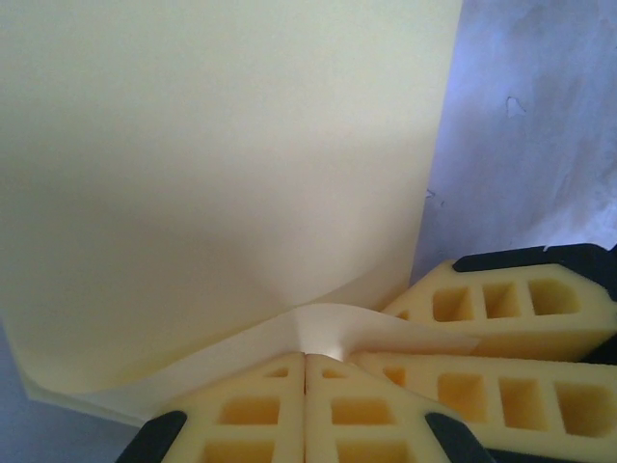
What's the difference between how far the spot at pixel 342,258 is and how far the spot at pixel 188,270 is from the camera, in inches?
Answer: Relative to the camera, the spot at pixel 342,258 is deeper than the spot at pixel 188,270 by 1.0 in.
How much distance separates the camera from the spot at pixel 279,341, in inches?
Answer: The z-distance from the camera to the spot at pixel 279,341 is 3.5 in.
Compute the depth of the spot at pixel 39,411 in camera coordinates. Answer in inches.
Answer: Seen from the camera, the spot at pixel 39,411 lies at a depth of 2.5 in.
